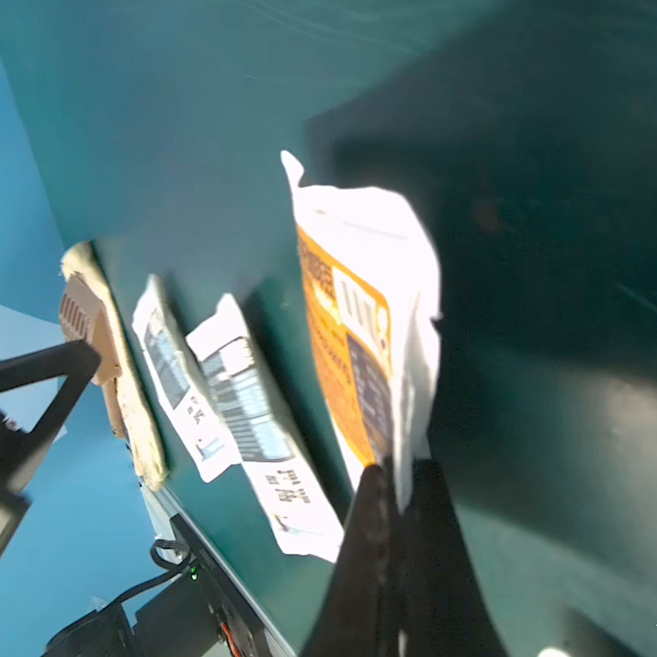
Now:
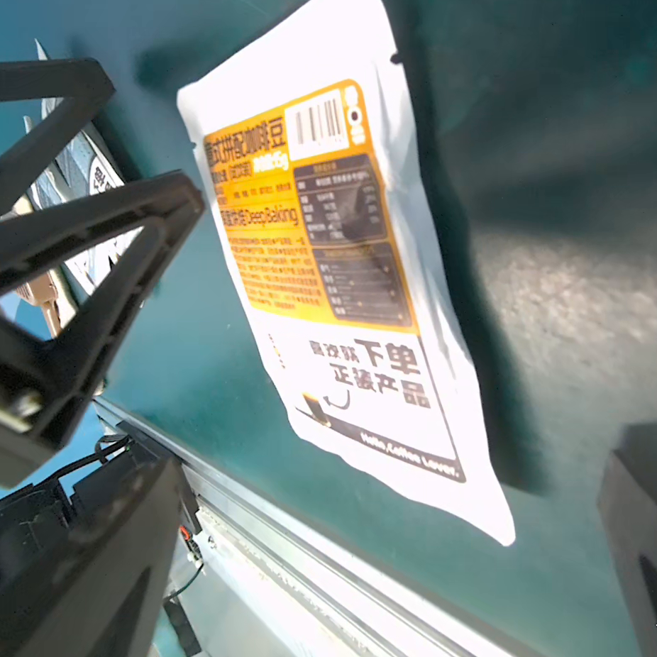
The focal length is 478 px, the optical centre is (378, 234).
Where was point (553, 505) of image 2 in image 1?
out of view
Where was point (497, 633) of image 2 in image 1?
out of view
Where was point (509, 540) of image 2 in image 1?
out of view
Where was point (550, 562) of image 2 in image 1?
out of view
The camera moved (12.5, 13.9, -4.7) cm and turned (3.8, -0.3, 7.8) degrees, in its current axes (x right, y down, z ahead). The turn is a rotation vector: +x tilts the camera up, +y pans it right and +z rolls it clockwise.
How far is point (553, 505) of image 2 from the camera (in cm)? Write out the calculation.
Same point in image 1: out of view, so can't triangulate
Estimated depth ~ 11.5 cm
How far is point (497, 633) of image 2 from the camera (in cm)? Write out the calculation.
Same point in image 1: out of view, so can't triangulate
Estimated depth ~ 15.1 cm
